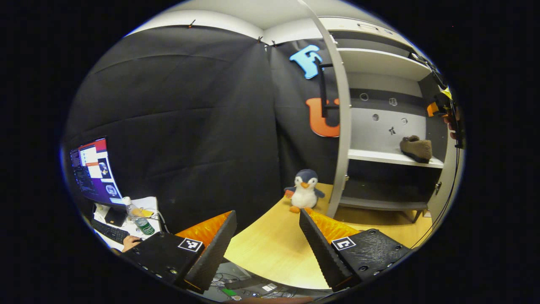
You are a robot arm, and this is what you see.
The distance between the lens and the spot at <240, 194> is 0.825 metres.
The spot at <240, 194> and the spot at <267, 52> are 1.288 metres apart.
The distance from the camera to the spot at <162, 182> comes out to 0.471 metres.
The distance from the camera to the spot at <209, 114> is 0.602 metres.
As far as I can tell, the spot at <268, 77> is 0.853 metres from the camera.
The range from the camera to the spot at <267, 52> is 0.827 metres.
